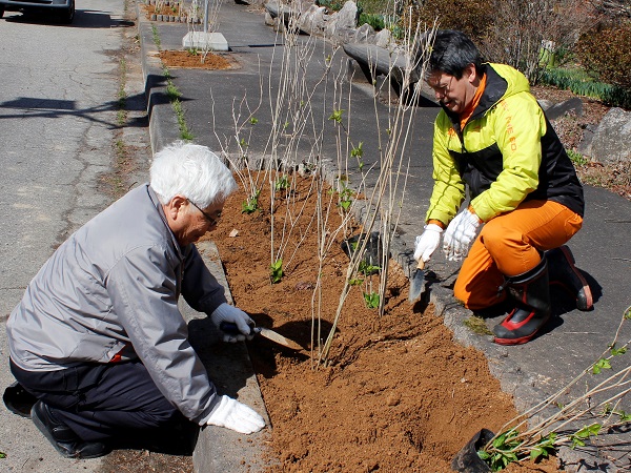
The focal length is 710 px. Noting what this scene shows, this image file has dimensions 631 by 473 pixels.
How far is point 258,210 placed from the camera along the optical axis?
4824mm

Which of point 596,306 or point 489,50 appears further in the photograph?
point 489,50

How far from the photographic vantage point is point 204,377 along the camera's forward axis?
2635 mm

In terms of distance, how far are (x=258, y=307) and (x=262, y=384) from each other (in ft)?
2.46

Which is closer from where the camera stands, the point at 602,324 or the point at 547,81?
the point at 602,324

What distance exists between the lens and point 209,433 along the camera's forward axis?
262cm

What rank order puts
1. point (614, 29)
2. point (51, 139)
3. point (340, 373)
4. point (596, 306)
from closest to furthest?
1. point (340, 373)
2. point (596, 306)
3. point (51, 139)
4. point (614, 29)

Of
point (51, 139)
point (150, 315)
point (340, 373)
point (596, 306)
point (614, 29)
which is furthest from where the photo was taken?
point (614, 29)

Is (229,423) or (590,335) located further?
(590,335)

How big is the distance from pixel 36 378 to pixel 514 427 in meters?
1.80

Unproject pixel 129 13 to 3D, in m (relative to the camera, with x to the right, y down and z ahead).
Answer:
(-4.46, -5.36, 17.00)

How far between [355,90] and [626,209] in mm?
4342

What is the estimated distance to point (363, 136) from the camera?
7.07 metres

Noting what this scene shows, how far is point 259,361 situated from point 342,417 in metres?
0.57

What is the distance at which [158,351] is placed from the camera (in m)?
2.53

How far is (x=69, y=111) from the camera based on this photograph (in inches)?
314

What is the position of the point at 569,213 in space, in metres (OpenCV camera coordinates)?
(1.22, -0.11, 3.41)

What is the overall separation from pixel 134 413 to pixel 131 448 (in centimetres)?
23

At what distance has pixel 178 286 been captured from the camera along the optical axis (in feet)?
9.50

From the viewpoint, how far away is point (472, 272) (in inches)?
140

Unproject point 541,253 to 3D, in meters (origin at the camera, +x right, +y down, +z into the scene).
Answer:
(1.10, 0.08, 3.45)

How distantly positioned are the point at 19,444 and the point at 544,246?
8.20ft

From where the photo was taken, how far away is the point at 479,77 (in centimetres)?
327
